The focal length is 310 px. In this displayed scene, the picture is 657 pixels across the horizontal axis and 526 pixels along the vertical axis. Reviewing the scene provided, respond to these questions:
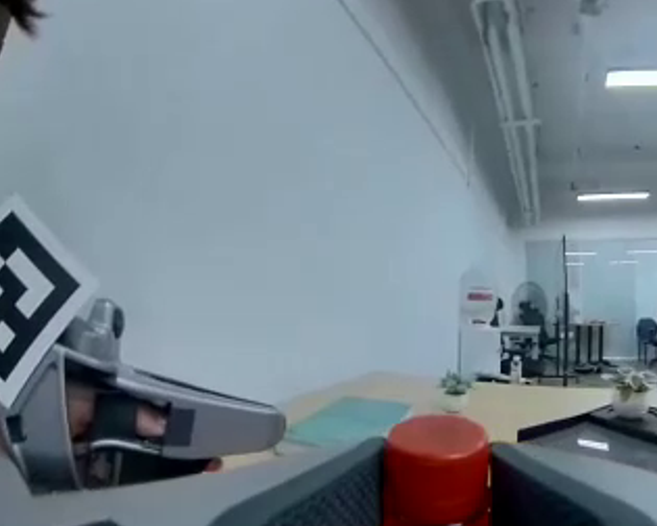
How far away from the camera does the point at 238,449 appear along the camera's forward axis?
0.17 metres

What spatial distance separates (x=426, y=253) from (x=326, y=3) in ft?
4.36

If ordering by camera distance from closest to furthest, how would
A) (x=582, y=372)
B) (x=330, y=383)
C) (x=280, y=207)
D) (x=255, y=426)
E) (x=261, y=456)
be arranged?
(x=255, y=426)
(x=261, y=456)
(x=280, y=207)
(x=330, y=383)
(x=582, y=372)

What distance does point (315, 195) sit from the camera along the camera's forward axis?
103.0 cm

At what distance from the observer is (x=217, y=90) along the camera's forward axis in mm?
744

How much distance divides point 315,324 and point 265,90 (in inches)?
27.19

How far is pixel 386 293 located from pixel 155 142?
1027mm

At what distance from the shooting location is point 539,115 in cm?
346.3

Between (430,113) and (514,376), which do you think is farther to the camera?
(430,113)

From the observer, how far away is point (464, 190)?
2.59 meters

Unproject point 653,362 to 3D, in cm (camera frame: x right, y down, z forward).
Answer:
(504.4, 159.8, 307.8)

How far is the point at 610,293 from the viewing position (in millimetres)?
3644

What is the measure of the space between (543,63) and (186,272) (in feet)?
12.63

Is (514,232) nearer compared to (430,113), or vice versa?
(430,113)

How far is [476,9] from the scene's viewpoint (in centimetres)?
153.7

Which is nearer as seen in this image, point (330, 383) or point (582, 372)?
point (330, 383)

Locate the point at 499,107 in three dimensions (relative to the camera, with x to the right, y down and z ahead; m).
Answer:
(1.452, -1.462, 2.410)

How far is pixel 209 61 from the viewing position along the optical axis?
2.358ft

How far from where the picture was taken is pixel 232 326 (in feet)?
2.47

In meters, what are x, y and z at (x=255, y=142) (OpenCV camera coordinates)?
(-0.200, -0.311, 0.840)

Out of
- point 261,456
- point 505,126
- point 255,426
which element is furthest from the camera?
point 505,126

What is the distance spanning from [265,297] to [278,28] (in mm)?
800

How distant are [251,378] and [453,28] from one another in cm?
319.8
